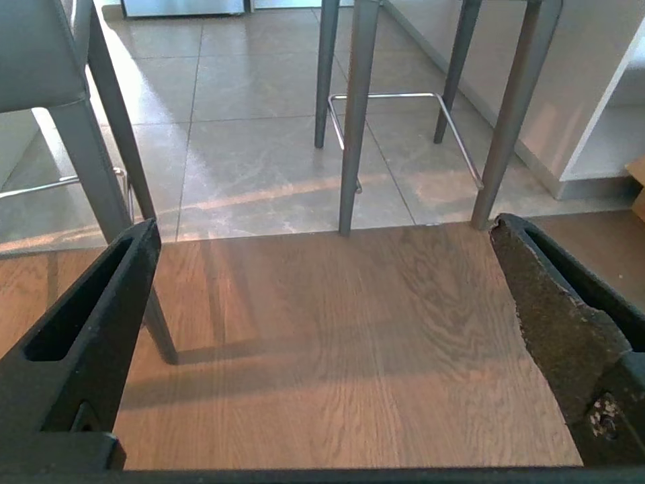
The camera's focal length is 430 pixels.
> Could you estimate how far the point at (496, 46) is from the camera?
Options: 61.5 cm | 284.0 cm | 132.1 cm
132.1 cm
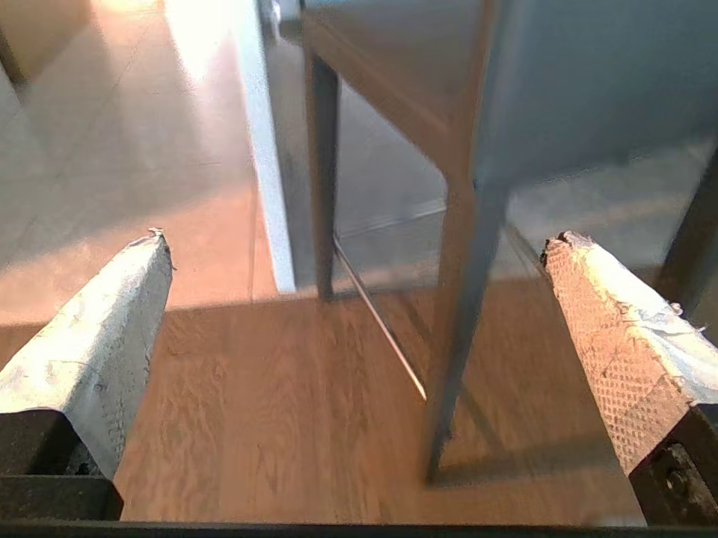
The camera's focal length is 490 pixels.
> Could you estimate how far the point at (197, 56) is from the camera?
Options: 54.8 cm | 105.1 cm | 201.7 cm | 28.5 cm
201.7 cm
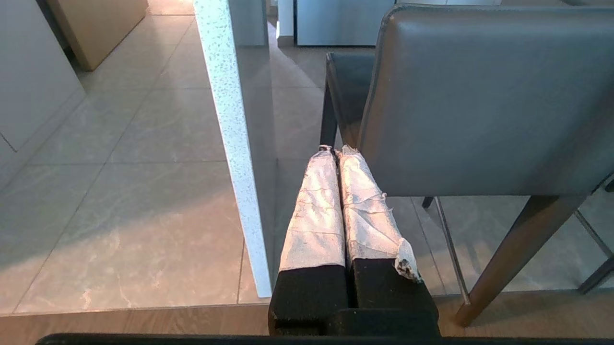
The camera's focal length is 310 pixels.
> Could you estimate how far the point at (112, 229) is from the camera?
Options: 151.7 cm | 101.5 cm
101.5 cm
